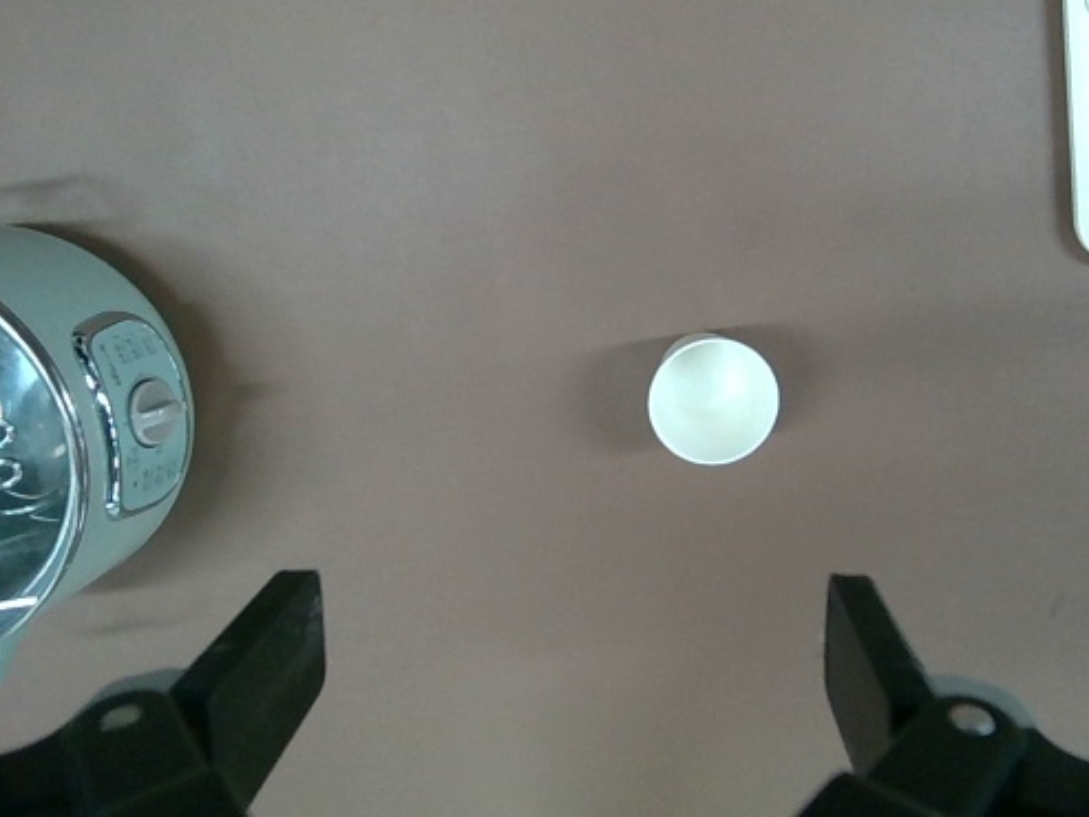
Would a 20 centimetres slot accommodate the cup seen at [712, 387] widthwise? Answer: Yes
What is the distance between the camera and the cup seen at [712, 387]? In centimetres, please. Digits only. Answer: 53.8
